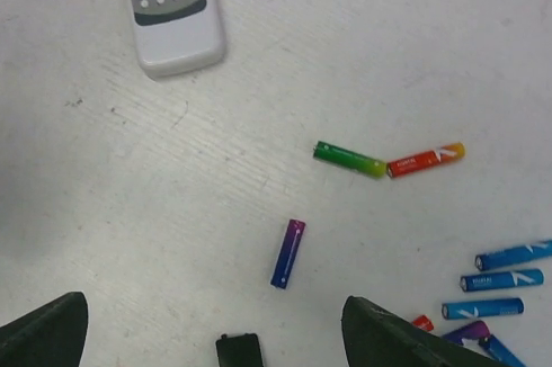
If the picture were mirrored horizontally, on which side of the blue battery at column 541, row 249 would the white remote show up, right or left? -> right
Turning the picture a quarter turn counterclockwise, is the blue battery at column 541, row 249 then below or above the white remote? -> above
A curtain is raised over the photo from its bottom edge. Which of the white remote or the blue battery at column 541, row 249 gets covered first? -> the blue battery
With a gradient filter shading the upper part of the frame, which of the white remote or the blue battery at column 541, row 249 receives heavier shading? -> the white remote
